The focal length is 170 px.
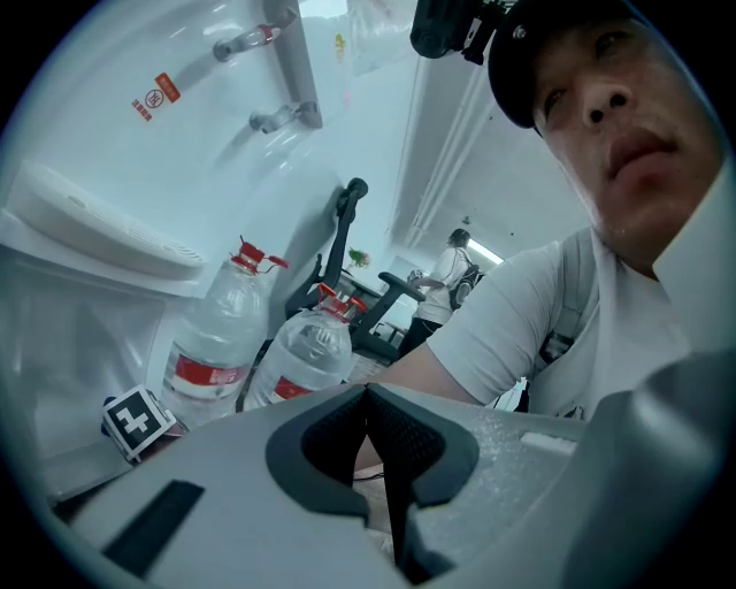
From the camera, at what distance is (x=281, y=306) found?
3.231ft

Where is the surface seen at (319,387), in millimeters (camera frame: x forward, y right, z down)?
(463, -145, 273)

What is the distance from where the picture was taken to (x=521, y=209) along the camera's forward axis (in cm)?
225.9

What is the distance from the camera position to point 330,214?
1.02m

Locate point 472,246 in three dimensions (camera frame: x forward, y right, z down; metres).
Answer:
(3.359, 2.232, -1.020)

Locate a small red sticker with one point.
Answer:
(151, 99)

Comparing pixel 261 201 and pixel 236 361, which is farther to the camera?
pixel 236 361

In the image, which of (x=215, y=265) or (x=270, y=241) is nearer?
(x=215, y=265)

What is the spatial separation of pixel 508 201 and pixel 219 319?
371.4 centimetres

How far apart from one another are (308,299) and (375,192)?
4.459 feet

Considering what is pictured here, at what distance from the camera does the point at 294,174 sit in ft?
1.93

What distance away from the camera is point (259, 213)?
539 millimetres

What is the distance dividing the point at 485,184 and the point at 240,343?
11.344 ft

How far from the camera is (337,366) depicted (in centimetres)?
50.4

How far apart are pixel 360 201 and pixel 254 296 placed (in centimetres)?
127.0

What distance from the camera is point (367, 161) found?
108.0 centimetres

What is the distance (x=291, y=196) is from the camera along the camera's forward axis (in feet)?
2.10

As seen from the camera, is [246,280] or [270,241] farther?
[270,241]
